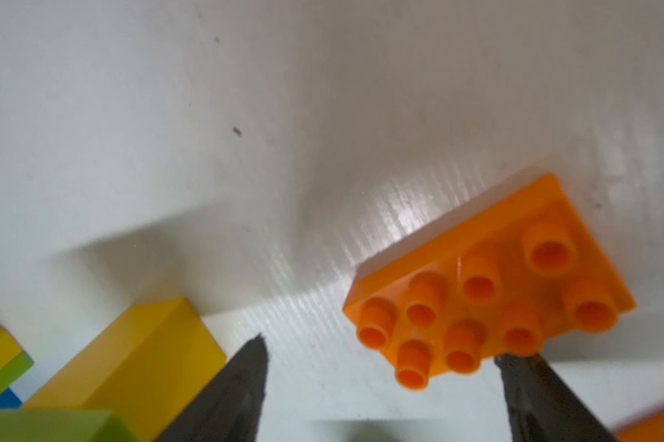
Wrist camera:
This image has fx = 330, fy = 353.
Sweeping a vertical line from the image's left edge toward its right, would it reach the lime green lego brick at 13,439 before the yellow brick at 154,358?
yes

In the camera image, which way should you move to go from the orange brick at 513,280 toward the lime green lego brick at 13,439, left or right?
left

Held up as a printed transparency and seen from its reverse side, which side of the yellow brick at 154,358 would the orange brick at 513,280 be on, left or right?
left

